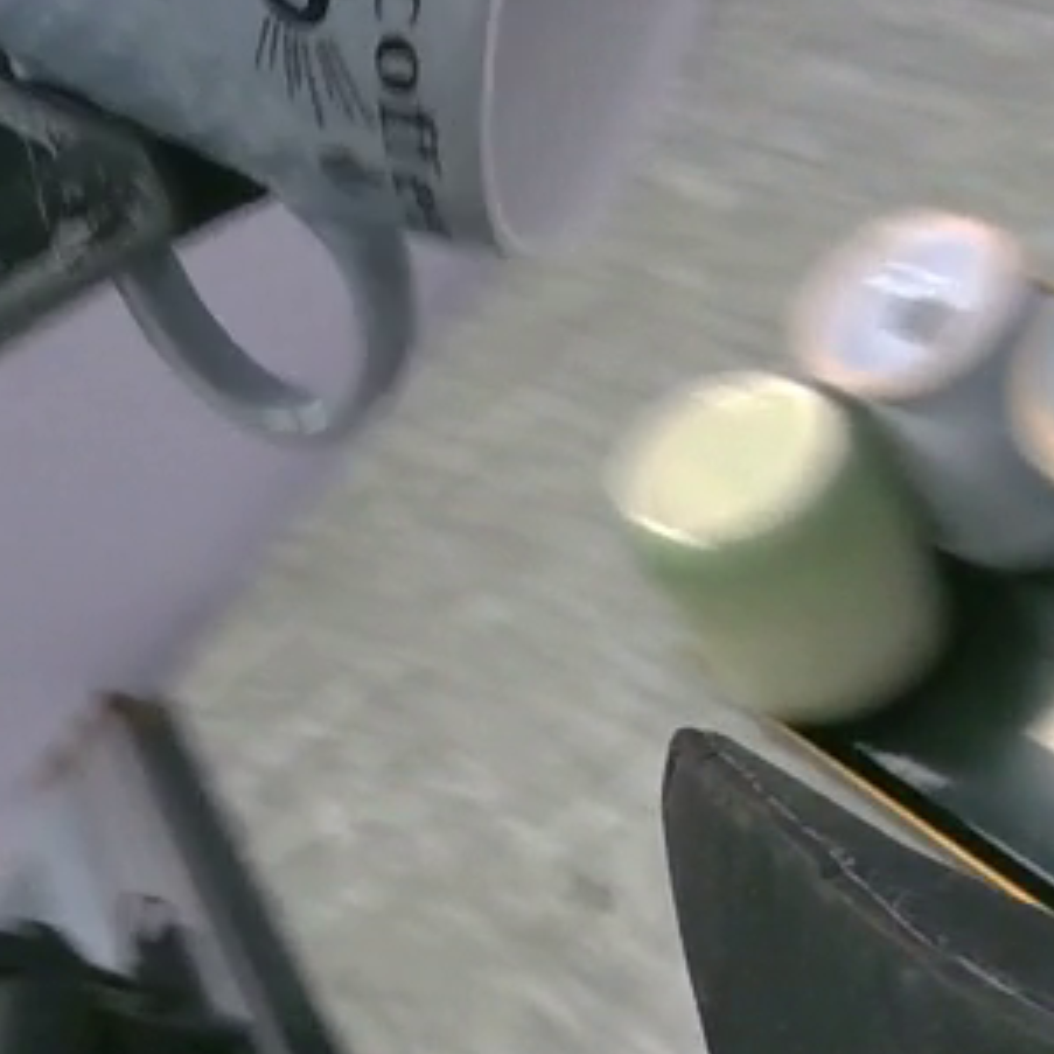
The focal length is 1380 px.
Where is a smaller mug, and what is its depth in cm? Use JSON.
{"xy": [768, 509], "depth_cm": 42.5}
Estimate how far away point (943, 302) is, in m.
0.423
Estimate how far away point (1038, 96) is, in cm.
55.6
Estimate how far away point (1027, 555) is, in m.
0.459
